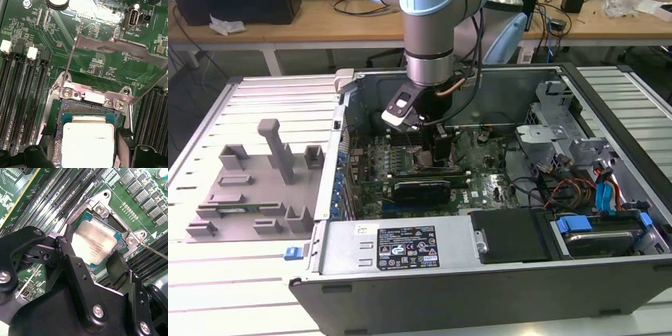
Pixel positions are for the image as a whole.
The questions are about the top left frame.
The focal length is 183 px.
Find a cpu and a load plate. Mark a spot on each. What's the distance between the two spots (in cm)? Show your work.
Cpu: at (88, 146), depth ≈ 14.5 cm
Load plate: at (127, 50), depth ≈ 16.4 cm
Gap across the image ≈ 8.6 cm
Depth gap = 16.4 − 14.5 = 1.9 cm
Straight-line distance = √(gap across the image² + depth gap²) = √(8.6² + 1.9²) = 8.8 cm
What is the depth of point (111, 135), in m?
0.148
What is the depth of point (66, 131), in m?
0.147
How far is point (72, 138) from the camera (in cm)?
14.6
